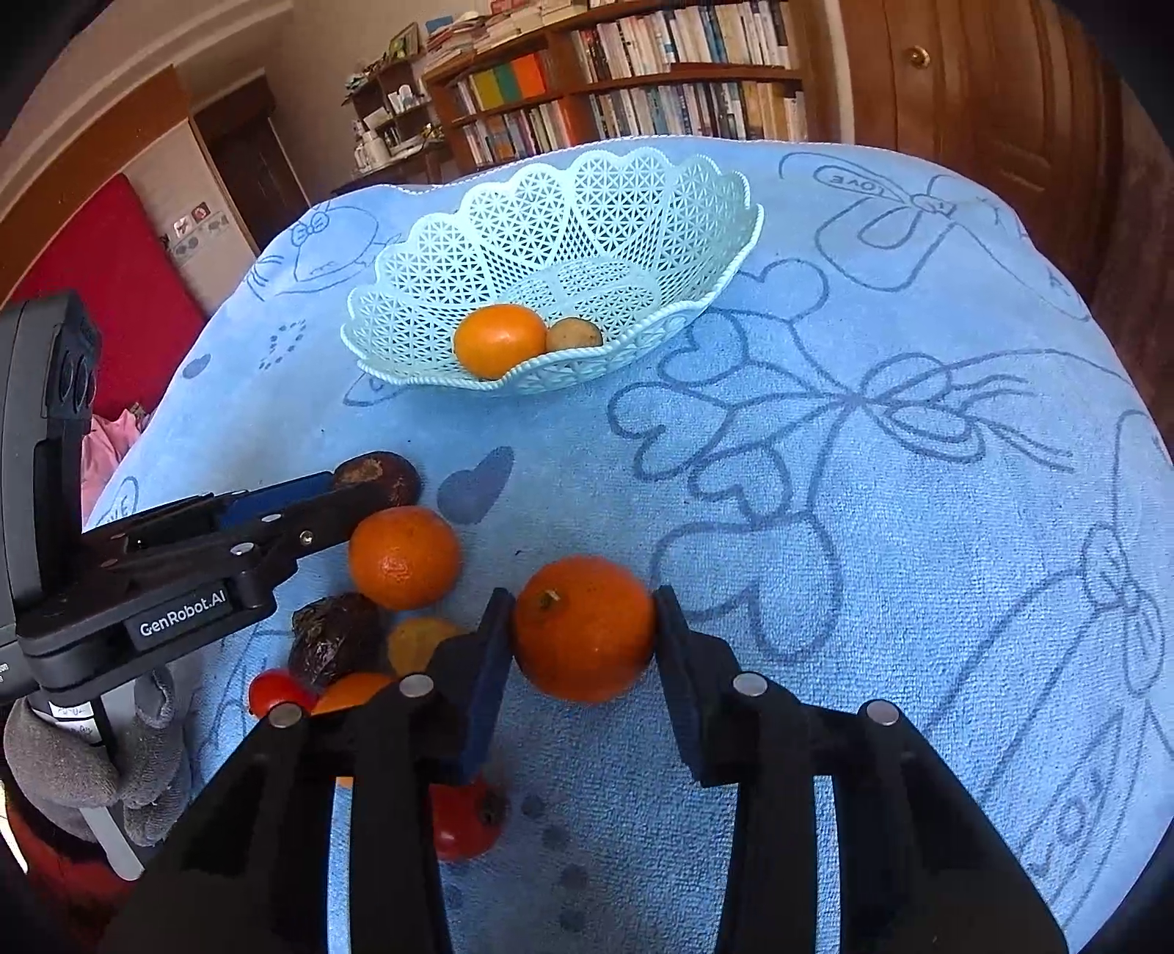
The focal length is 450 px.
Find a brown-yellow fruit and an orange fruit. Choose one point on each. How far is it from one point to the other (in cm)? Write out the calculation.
Brown-yellow fruit: pixel (569, 332), depth ≈ 19.0 cm
Orange fruit: pixel (585, 617), depth ≈ 10.2 cm
Gap across the image ≈ 9.8 cm
Depth gap = 19.0 - 10.2 = 8.8 cm
Distance = √(gap across the image² + depth gap²) = √(9.8² + 8.8²) = 13.2 cm
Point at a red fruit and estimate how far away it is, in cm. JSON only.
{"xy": [271, 687], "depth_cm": 12.1}
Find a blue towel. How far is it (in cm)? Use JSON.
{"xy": [894, 472], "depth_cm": 13.6}
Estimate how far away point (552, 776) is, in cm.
10.9
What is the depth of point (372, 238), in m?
0.423
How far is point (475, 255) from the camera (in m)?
0.267
